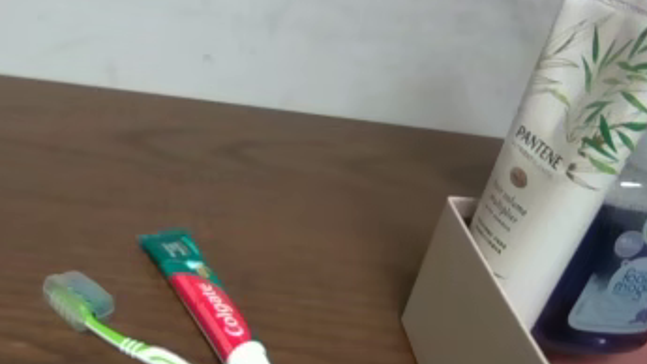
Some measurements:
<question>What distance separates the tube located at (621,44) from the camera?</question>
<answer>0.237m</answer>
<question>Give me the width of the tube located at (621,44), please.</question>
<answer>0.051m</answer>
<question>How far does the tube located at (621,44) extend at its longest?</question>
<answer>0.127m</answer>
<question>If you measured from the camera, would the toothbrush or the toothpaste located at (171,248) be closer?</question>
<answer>The toothbrush</answer>
